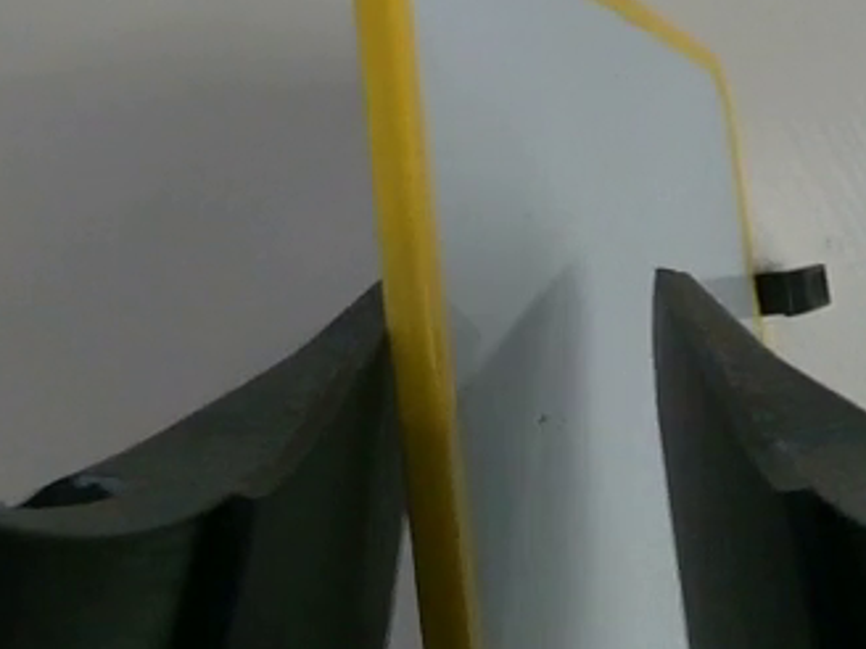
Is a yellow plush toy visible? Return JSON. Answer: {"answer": false}
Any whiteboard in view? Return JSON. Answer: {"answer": true}
